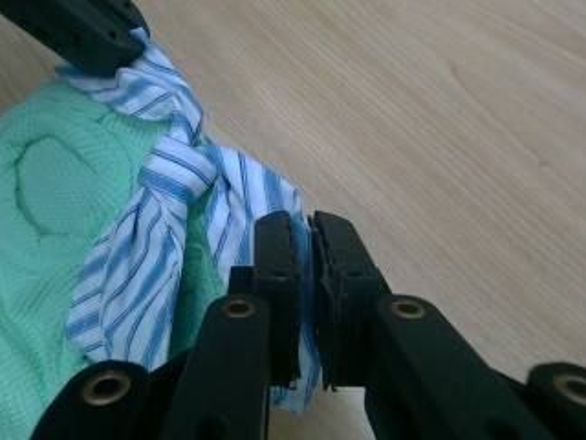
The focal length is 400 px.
Along the camera's viewing axis, the spot at pixel 539,343 is 139 millimeters out.
From the lens, the spot at pixel 566,279 is about 147 millimeters away.
Given the spot at pixel 92,112 and the spot at pixel 385,384, the farther one from the lens is the spot at pixel 92,112.
